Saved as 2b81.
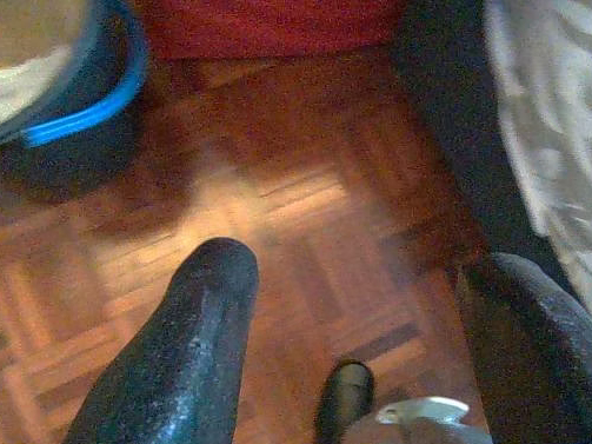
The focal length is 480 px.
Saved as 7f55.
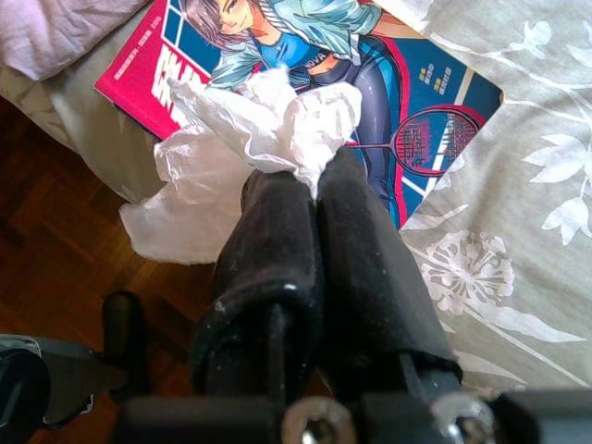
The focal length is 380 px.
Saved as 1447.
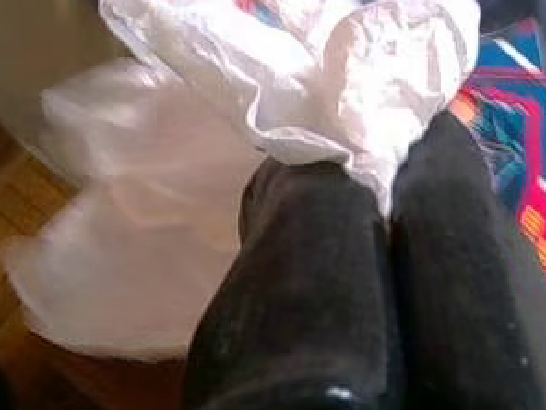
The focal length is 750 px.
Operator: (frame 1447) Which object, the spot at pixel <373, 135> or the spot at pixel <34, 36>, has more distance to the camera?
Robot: the spot at pixel <34, 36>
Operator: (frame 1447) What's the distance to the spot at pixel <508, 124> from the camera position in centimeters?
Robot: 22.1 cm
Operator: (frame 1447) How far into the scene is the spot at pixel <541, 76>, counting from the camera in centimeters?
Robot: 22.0 cm
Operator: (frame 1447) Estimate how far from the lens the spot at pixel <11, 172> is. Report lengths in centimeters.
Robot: 72.1 cm
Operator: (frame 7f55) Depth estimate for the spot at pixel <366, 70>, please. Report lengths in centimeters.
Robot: 21.9 cm
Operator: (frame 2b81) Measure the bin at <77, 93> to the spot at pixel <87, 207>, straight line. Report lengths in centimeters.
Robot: 27.5 cm
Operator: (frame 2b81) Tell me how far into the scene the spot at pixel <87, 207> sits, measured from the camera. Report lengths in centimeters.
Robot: 66.5 cm
